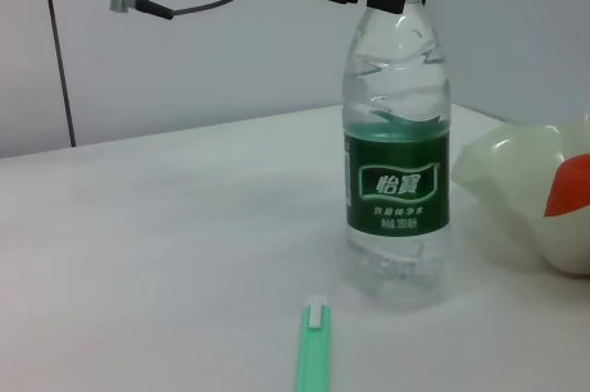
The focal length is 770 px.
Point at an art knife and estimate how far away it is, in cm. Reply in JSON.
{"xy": [311, 368], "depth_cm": 37.1}
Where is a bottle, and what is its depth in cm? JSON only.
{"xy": [396, 163], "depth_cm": 42.0}
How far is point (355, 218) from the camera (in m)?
0.44
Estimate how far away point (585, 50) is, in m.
0.69
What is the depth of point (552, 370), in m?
0.37
